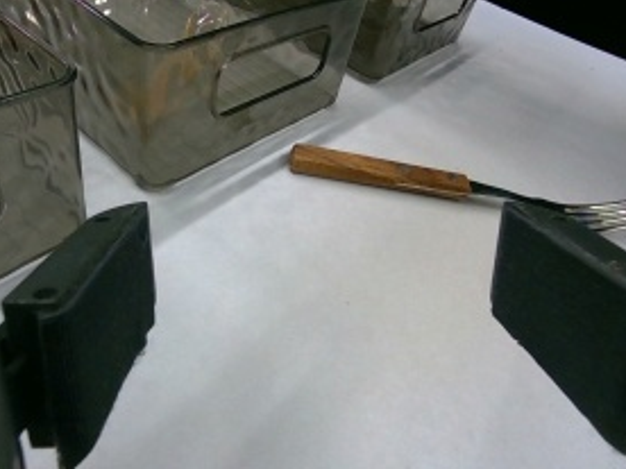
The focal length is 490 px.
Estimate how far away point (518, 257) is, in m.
0.090
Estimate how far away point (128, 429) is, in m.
0.157
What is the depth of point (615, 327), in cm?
7.0
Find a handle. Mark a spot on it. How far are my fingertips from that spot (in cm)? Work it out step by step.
Where the fingertips would meet: at (327, 230), depth ≈ 11.4 cm
Handle: at (316, 161), depth ≈ 26.1 cm
Forward = object depth − fingertip depth = 26.1 − 11.4 = 14.7 cm
Right of the fingertips ≈ 0.7 cm
Down from the fingertips ≈ -2.6 cm
Distance = √(forward² + right² + down²) = √(14.7² + 0.7² + (-2.6)²) = 14.9 cm
